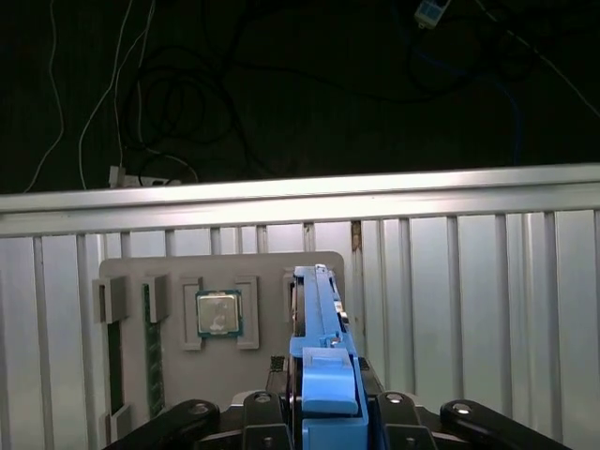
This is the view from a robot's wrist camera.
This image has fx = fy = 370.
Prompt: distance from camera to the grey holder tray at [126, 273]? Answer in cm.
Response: 31.2 cm

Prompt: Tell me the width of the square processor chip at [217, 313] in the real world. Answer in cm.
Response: 3.6 cm

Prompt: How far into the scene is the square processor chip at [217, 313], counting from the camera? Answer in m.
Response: 0.299 m

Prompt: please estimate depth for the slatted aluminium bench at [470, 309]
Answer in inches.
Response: 12.2 in

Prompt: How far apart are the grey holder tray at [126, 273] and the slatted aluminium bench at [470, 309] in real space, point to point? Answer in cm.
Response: 29.2 cm

